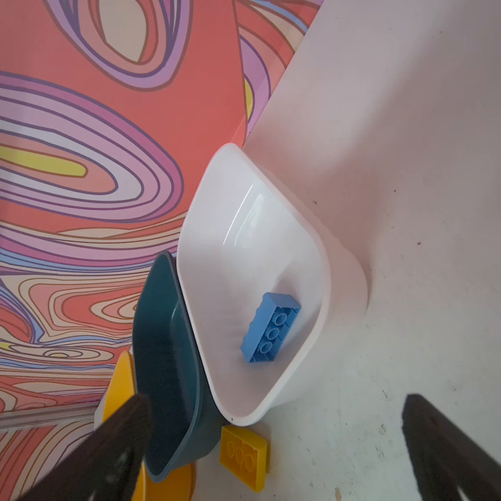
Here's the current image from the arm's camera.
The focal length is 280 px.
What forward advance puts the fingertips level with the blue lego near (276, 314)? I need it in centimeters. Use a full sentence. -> The gripper's remaining advance to be level with the blue lego near (276, 314) is 14cm.
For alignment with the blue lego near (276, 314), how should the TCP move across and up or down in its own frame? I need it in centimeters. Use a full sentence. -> The alignment correction needed for the blue lego near (276, 314) in the gripper's own frame is 1cm right and 8cm down.
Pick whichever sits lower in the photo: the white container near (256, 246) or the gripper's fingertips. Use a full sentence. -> The gripper's fingertips are lower in the photo.
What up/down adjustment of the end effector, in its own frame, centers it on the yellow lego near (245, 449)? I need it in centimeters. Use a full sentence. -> For the arm to point straight at the yellow lego near (245, 449), its up/down shift in gripper coordinates is 19cm down.
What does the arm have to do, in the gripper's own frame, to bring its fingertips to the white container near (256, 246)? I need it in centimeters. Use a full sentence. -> Using the gripper's own axes, the move from the fingertips to the white container near (256, 246) is 2cm left, 6cm down and 24cm forward.
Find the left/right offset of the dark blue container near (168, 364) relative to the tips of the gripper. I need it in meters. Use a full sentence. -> To line the gripper up with the dark blue container near (168, 364), it needs to move 0.16m left.
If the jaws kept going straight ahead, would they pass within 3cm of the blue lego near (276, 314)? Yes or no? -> no
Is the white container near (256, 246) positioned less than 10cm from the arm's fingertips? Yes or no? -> no
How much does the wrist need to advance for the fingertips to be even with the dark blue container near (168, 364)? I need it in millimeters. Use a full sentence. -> The along-axis distance from the fingertips to the dark blue container near (168, 364) works out to 251mm.
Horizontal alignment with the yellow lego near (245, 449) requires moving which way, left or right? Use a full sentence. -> Relative to the end effector, the yellow lego near (245, 449) falls on the left.
